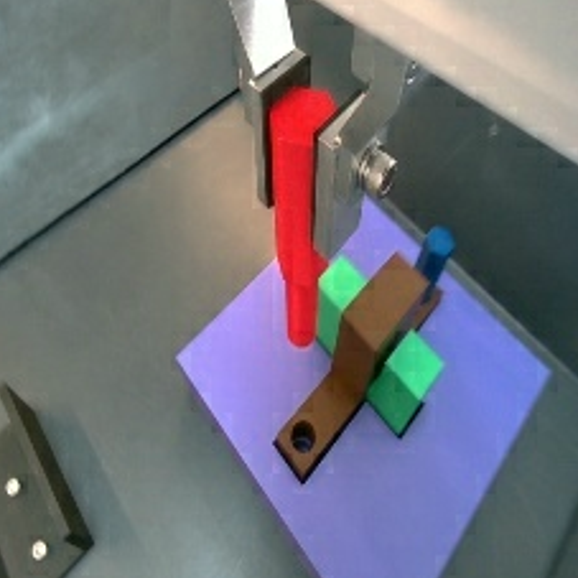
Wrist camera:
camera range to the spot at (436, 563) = 27.9 cm
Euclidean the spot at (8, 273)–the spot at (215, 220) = 23.2 cm
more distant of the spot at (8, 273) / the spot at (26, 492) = the spot at (8, 273)
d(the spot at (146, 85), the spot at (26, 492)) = 37.4 cm
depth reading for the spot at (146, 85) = 50.8 cm
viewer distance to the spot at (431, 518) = 29.1 cm
